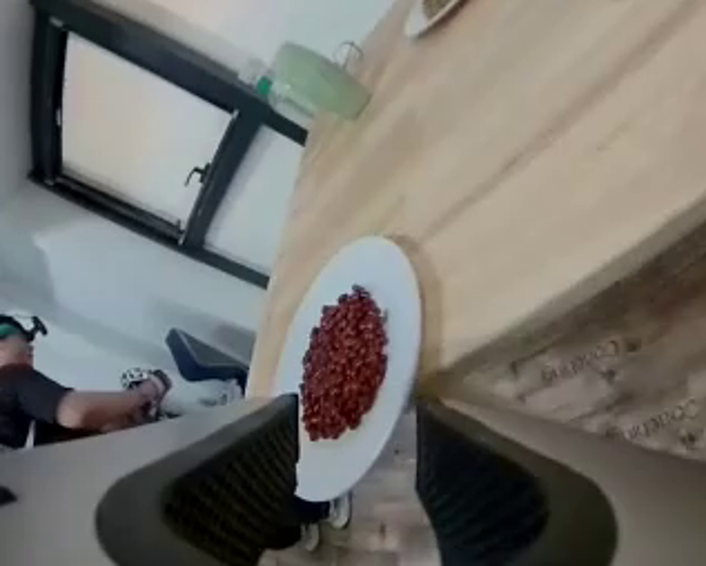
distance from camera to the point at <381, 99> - 333 mm
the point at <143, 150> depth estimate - 1175 mm
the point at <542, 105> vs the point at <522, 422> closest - the point at <522, 422>
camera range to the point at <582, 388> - 675 mm
